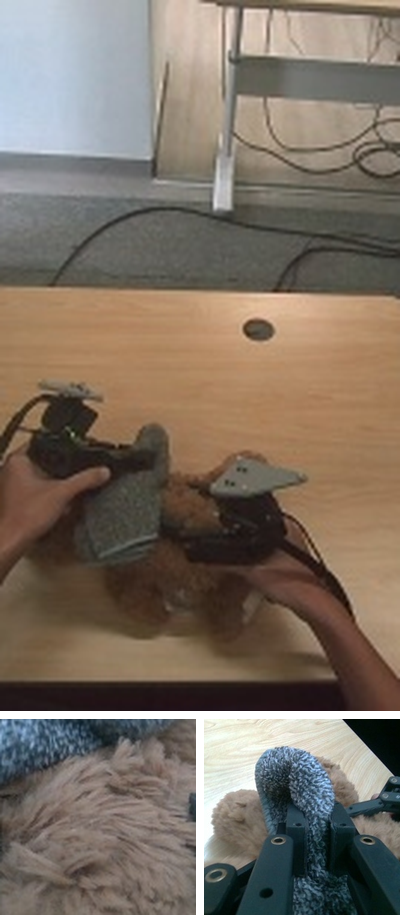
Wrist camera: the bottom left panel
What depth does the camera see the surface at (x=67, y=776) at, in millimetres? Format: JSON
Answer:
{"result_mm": 95}
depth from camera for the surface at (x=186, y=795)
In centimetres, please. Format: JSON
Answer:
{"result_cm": 10.7}
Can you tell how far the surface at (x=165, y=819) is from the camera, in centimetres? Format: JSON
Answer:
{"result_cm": 9.4}
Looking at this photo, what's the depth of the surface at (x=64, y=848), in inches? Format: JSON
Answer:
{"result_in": 3.3}
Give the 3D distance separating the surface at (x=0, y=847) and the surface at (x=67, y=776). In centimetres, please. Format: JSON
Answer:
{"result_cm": 2.4}
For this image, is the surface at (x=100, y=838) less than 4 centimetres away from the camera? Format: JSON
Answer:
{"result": false}
